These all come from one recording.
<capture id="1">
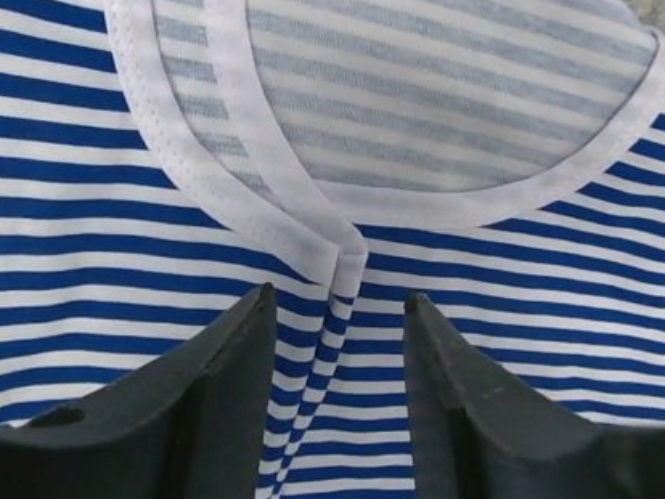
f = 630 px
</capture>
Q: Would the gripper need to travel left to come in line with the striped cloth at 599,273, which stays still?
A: no
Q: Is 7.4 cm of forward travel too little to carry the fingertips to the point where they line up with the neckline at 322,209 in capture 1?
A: no
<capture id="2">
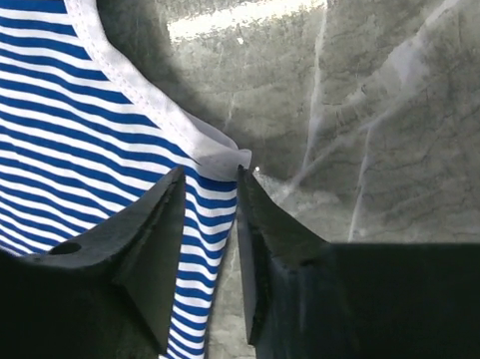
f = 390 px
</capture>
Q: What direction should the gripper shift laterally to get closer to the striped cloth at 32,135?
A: left
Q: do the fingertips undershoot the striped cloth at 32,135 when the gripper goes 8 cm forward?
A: no
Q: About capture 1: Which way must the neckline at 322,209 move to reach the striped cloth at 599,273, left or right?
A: right
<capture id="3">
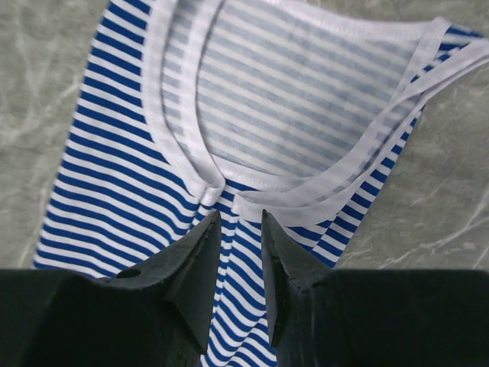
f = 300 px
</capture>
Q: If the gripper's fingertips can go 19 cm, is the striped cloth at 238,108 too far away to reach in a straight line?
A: no
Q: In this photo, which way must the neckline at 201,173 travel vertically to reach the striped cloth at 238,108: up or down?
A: up
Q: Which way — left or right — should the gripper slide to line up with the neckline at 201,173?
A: left
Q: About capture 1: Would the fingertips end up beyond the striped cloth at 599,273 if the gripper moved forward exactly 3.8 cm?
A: no
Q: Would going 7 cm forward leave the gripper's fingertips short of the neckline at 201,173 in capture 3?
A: no
